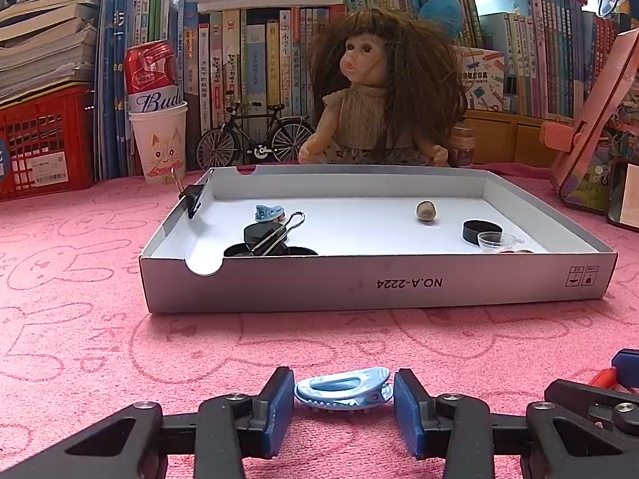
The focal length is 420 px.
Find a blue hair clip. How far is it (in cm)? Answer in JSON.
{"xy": [341, 390], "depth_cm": 15.7}
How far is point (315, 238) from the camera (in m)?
0.325
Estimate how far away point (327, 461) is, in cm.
14.2
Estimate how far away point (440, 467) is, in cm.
14.0
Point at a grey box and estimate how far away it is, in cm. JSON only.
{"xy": [378, 287], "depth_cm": 22.6}
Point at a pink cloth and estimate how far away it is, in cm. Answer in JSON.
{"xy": [69, 317], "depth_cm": 21.1}
